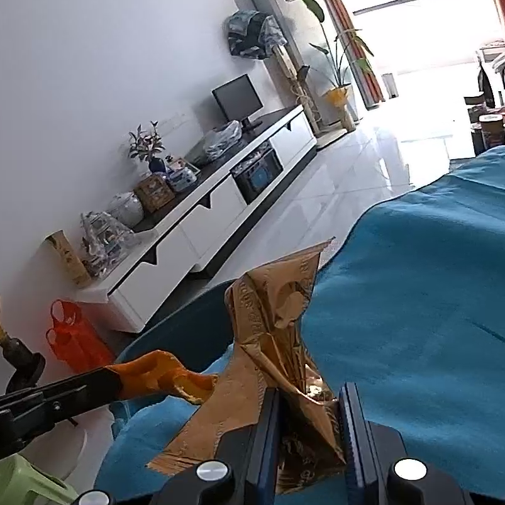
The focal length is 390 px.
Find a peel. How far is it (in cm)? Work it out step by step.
Position in the image: (166, 371)
Endpoints: (161, 394), (164, 350)
Size in the image = √((164 - 161)² + (394 - 350)²) = 44 px
Physical size ≈ 2.3 cm
Distance from the camera = focal length × physical size / size in the image = 390 × 2.3 / 44 = 20.4 cm
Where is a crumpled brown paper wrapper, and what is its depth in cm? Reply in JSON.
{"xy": [270, 347], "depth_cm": 13.0}
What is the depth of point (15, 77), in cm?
118.3
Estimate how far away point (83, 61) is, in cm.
148.1
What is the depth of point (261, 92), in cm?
270.7
